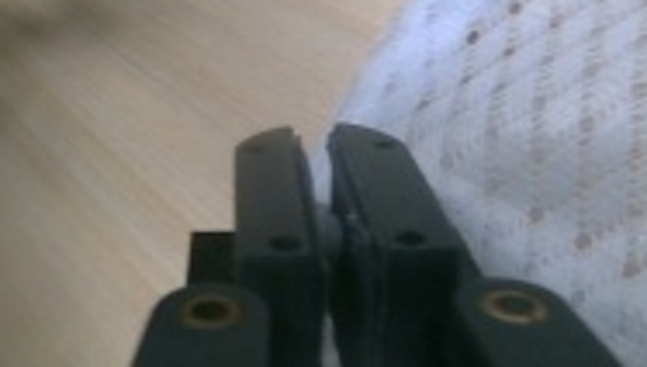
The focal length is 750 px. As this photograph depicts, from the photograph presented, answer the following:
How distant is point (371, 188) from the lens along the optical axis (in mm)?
85

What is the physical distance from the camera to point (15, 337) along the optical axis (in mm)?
161

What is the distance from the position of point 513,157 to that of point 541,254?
0.015 m

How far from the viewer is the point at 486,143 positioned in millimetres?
116

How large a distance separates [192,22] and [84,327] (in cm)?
6.7

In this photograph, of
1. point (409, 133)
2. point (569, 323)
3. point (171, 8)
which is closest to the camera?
point (569, 323)

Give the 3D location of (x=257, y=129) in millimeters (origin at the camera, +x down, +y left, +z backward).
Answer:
(-10, 13, -140)

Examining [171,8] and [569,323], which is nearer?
[569,323]

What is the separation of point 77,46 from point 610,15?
120mm

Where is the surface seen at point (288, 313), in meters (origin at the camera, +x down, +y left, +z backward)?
(0.013, 0.004, -0.075)

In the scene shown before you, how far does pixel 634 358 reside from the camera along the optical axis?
0.098 meters

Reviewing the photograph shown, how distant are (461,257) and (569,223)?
3.8cm

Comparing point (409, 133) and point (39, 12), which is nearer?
point (409, 133)

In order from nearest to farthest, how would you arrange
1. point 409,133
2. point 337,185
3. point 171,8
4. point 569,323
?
point 569,323, point 337,185, point 409,133, point 171,8

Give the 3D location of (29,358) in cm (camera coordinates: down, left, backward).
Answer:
(3.8, 6.3, -15.8)

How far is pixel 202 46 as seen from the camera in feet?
0.504

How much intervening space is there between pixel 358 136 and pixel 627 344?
0.042 m

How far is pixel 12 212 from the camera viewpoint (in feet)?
0.566

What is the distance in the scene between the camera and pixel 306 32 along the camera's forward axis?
140 mm

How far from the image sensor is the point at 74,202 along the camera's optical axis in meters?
0.162

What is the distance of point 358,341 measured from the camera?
80mm

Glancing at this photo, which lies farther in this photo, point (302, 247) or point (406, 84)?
point (406, 84)

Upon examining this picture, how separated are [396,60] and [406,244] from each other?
58 mm
